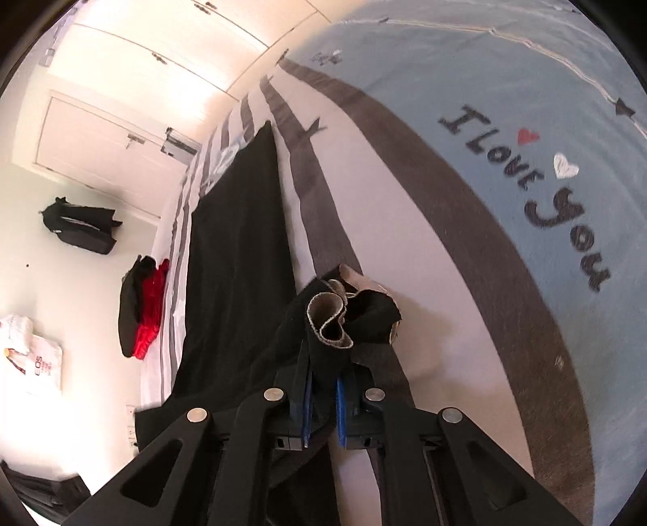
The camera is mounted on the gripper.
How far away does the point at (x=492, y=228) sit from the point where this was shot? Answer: The camera is 0.130 m from the point at (x=492, y=228).
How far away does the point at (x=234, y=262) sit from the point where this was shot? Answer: The camera is 0.302 m from the point at (x=234, y=262).
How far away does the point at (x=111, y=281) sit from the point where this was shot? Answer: The camera is 1.622 m from the point at (x=111, y=281).
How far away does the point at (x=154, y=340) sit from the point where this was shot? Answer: The camera is 0.551 m from the point at (x=154, y=340).
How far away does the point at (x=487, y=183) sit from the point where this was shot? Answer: The camera is 0.137 m from the point at (x=487, y=183).
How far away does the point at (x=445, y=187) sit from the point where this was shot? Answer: The camera is 0.158 m from the point at (x=445, y=187).
